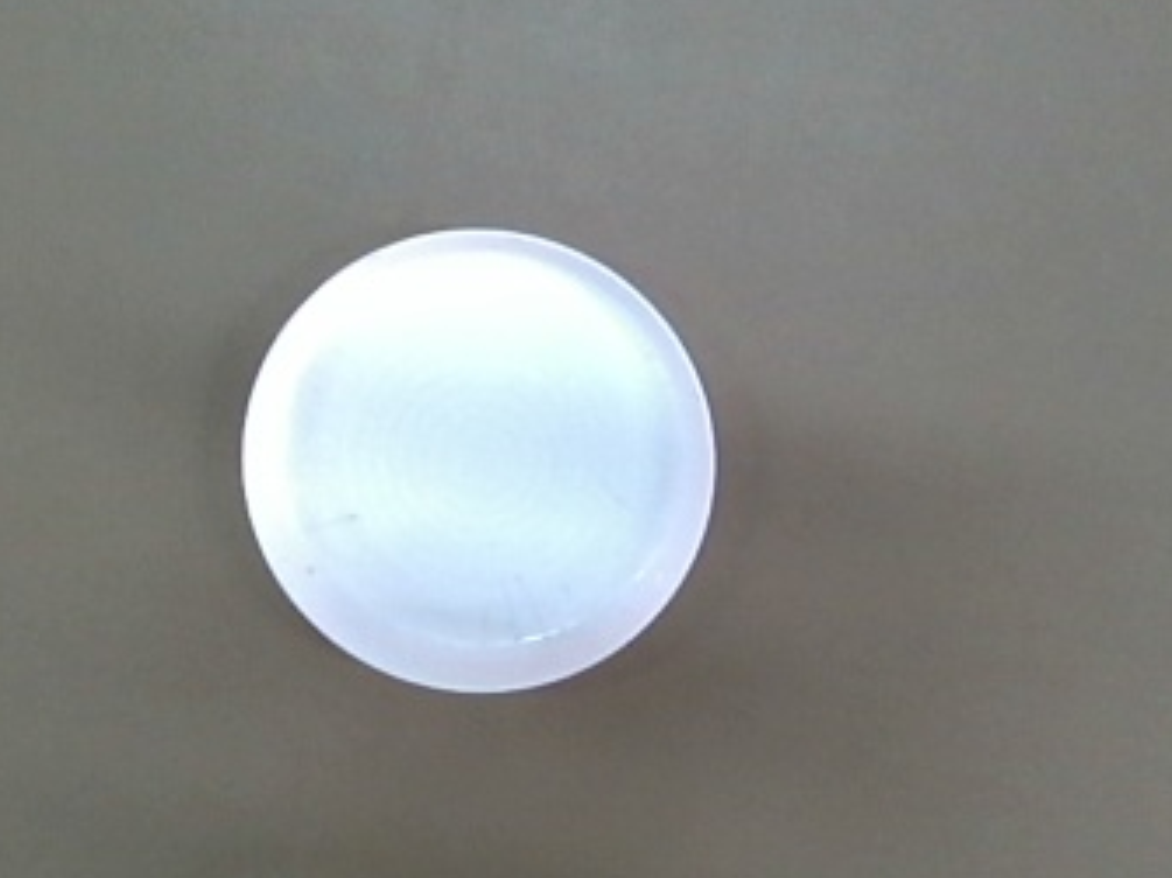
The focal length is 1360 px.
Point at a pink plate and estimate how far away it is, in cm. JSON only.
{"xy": [474, 459], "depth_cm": 54.6}
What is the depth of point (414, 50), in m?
0.52
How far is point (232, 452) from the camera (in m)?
0.55
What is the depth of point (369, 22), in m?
0.52
